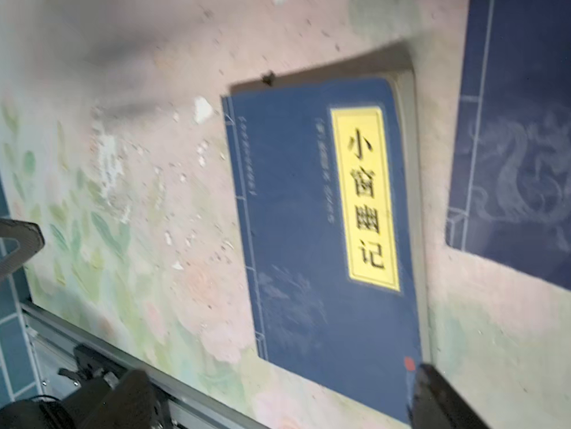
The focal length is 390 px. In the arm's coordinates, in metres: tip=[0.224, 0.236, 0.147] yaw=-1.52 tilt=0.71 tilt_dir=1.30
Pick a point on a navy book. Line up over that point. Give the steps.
Navy book: at (320, 129)
Going straight down, the gripper lands at: (442, 211)
Gap right in the picture ~ -0.065 m
Gap up in the picture ~ 0.033 m
Picture right, in the arm's axes = (cos(yaw), sin(yaw)) = (cos(-1.52), sin(-1.52)) = (0.051, -0.999)
Picture up, in the arm's axes = (-sin(yaw), cos(yaw)) = (0.999, 0.051)
Move = gap right * picture right + gap up * picture up = -0.065 * (0.051, -0.999) + 0.033 * (0.999, 0.051) = (0.030, 0.067) m
Goal = tip + move = (0.224, 0.236) + (0.030, 0.067) = (0.254, 0.303) m
Distance to move = sqrt(0.030**2 + 0.067**2) = 0.073 m
Lined up to begin with (within 0.02 m)? 0.073 >= 0.02, so no
